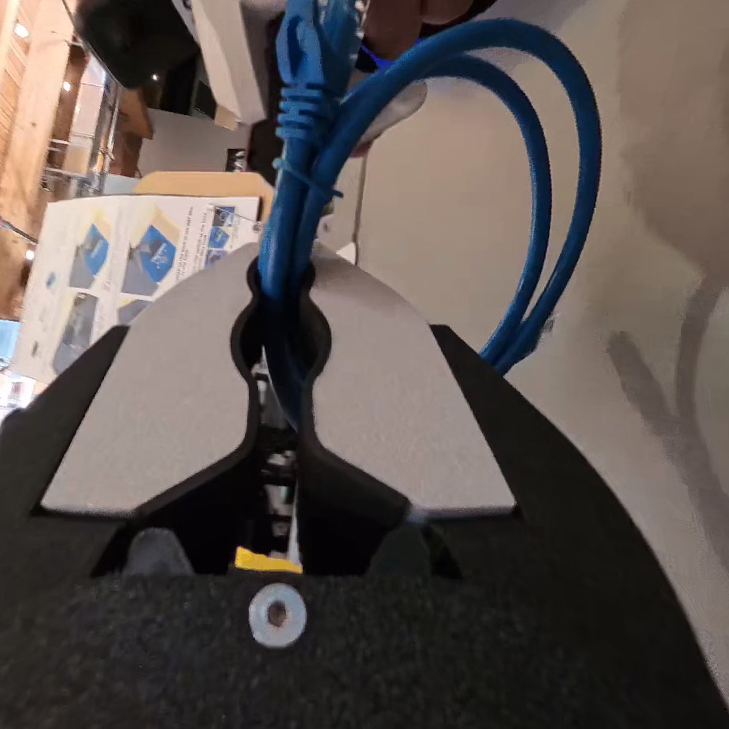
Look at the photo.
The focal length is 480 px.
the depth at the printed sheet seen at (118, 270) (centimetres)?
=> The camera is 59.5cm from the printed sheet seen at (118, 270).
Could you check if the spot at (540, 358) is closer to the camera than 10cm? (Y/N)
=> N.
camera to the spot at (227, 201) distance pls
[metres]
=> It's about 0.557m away.
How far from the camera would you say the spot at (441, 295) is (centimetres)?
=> Maybe 35.8cm.
